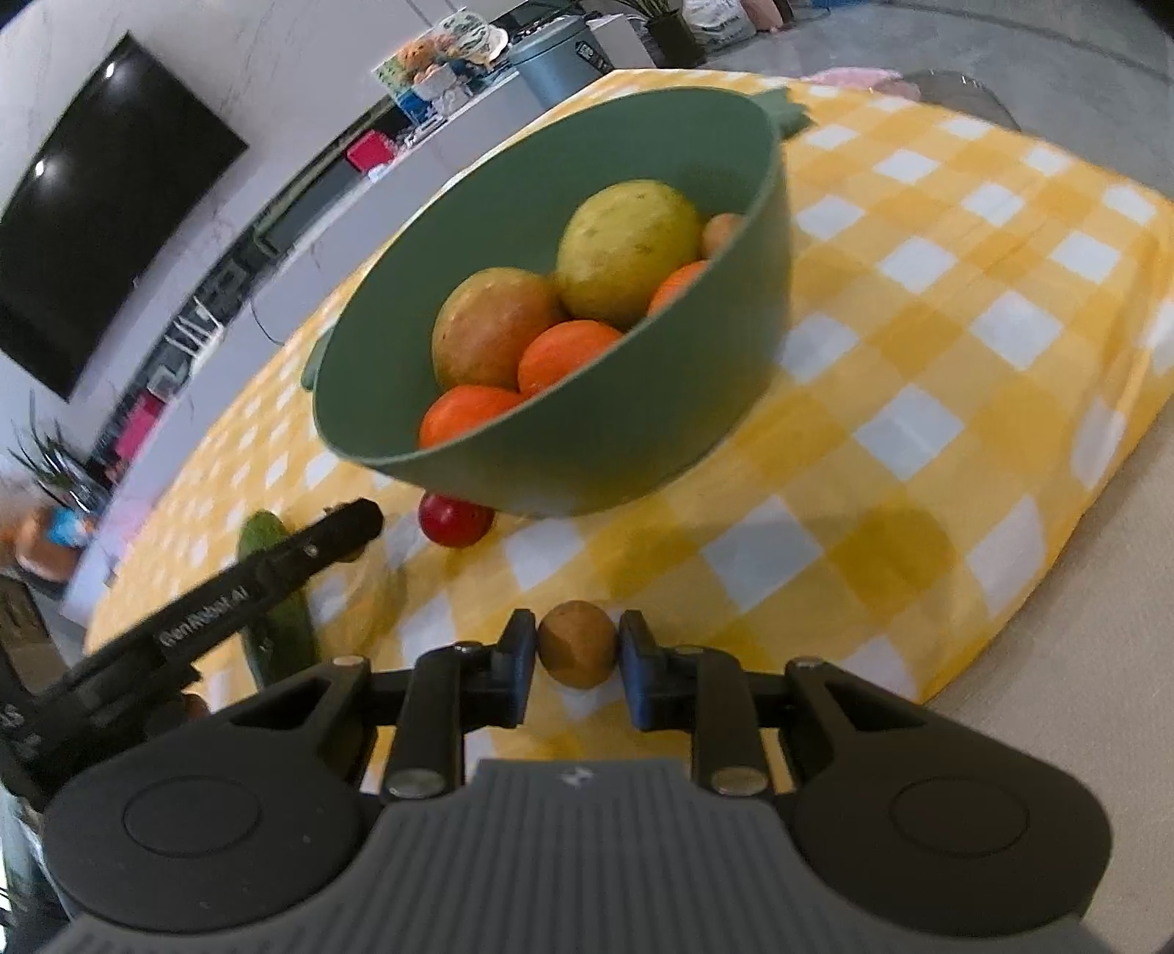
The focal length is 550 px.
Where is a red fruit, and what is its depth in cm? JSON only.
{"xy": [456, 519], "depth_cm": 21.8}
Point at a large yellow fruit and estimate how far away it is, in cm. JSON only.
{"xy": [628, 253], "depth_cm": 19.1}
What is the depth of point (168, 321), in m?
1.522
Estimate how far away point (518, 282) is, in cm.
21.7
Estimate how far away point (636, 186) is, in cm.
19.4
